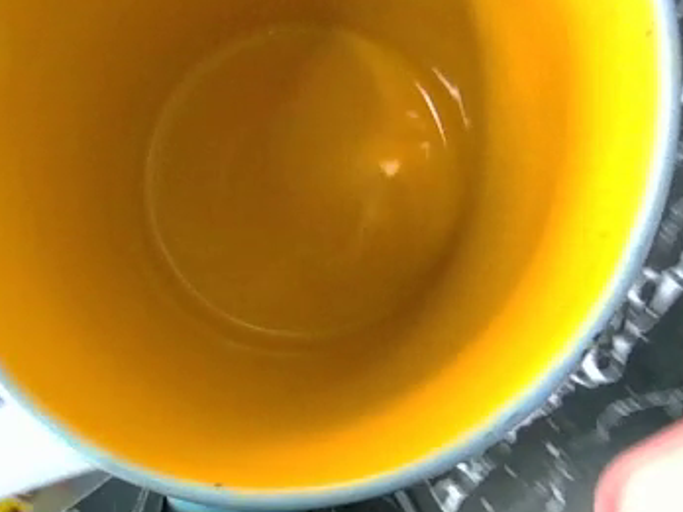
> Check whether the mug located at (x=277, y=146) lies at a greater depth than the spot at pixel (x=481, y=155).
yep
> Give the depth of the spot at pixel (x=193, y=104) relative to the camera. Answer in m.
0.149 metres
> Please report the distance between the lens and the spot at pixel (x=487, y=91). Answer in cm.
12.2 centimetres
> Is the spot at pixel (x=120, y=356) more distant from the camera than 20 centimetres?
nope
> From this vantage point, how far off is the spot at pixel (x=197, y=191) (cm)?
15.1 centimetres
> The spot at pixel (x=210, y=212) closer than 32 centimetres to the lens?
yep
